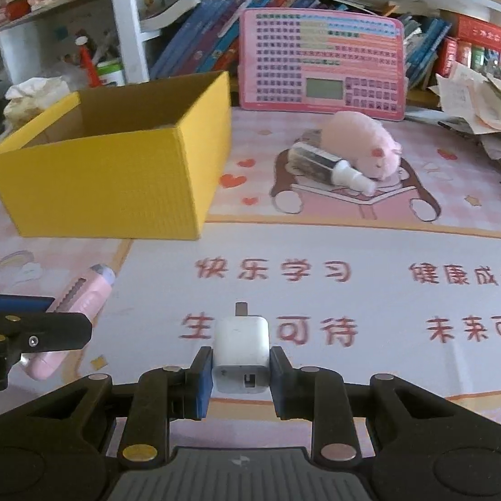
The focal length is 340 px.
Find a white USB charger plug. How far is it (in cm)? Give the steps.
Pixel: (241, 353)
Opposite edges: (213, 349), (270, 347)
Size in the image = sqrt((270 - 213)^2 + (349 - 347)^2) = 57 px
Actual size ≈ 2.3 cm
Depth = focal length * actual size / size in the image = 340 * 2.3 / 57 = 13.7 cm
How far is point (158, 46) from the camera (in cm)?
61.6
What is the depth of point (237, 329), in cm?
14.3
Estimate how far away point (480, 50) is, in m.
0.495
